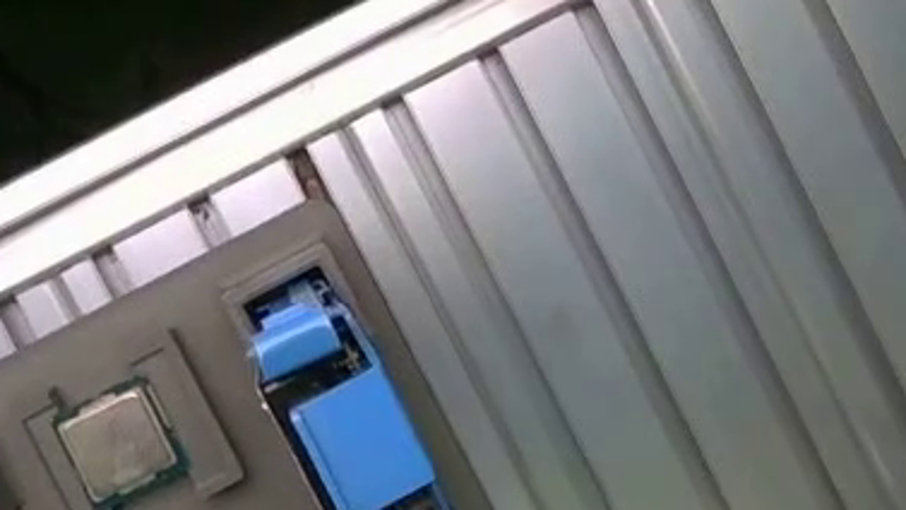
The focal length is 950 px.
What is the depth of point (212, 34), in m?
1.177
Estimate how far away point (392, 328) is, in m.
0.345
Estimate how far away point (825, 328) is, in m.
0.355
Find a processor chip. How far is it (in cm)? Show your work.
Location: (121, 451)
Edges: (96, 399), (143, 492)
Span in the image = √((143 − 96)² + (492 − 399)²) = 104 px
Physical span ≈ 3.6 cm
Depth = focal length × physical span / span in the image = 950 × 3.6 / 104 = 32.9 cm
